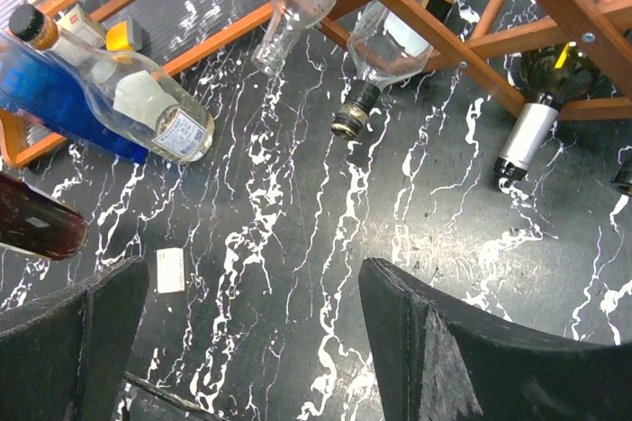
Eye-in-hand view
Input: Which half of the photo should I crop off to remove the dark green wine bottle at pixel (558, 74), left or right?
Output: right
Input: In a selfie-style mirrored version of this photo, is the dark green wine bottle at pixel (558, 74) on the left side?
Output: yes
